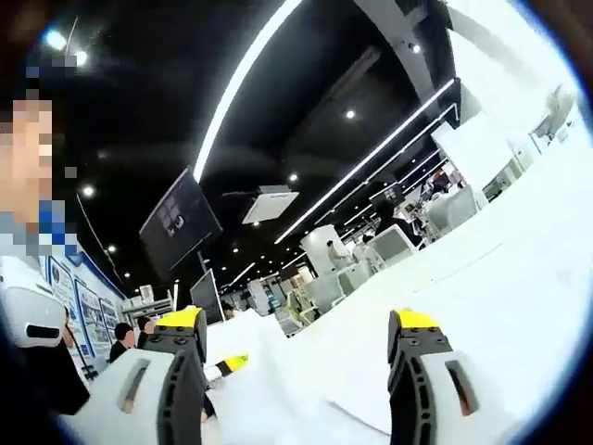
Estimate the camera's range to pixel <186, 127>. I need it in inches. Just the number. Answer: 73.7
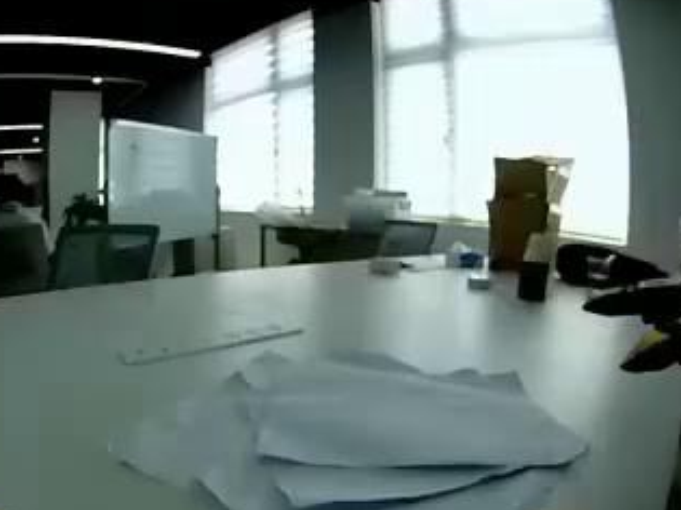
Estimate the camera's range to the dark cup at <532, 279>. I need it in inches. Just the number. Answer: 43.9
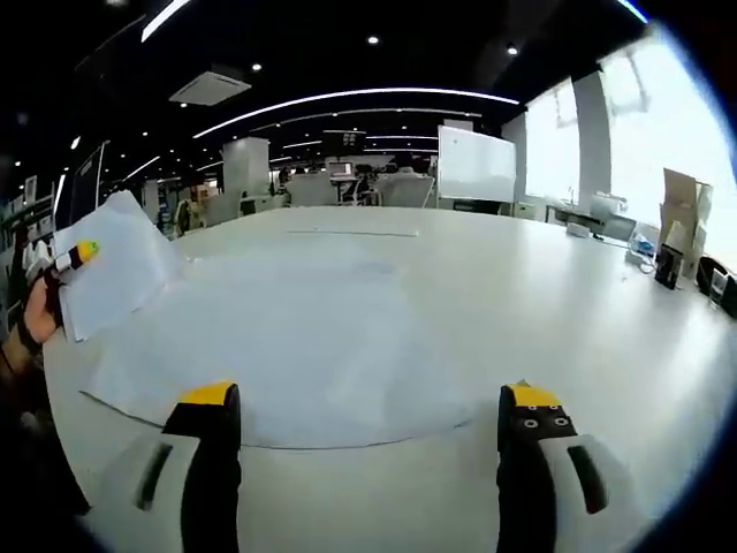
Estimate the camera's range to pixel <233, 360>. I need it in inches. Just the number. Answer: 5.7
